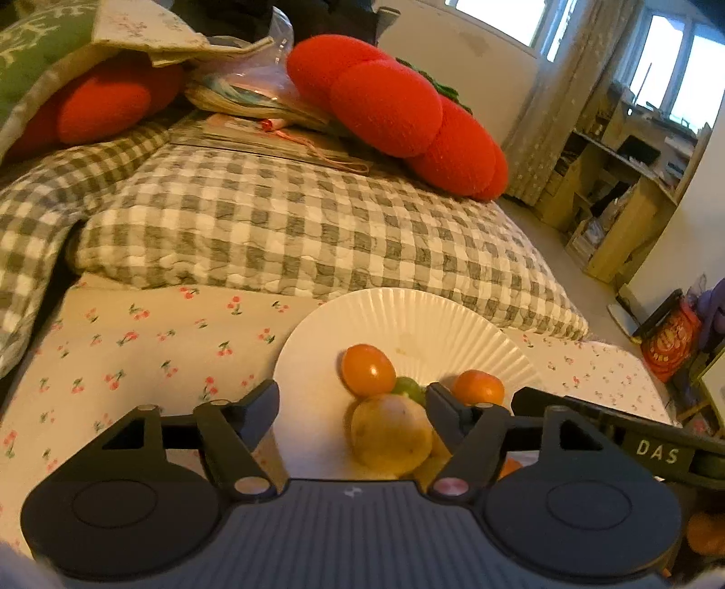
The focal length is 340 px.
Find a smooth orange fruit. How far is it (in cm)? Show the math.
Pixel: (368, 373)
Endpoints: (341, 374), (392, 365)
Apparent size = √((392 − 341)² + (374 − 365)²) = 52 px
True size ≈ 3.3 cm
Distance from the camera = focal length × true size ÷ apparent size = 340 × 3.3 ÷ 52 = 21.6 cm
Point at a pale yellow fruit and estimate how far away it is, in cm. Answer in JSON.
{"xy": [391, 432], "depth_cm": 17.3}
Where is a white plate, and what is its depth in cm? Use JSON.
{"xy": [431, 338], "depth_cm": 26.7}
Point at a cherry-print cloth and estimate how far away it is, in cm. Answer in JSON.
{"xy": [117, 348], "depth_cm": 20.4}
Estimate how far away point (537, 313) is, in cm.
35.6
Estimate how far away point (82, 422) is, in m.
0.159
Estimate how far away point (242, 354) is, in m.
0.235
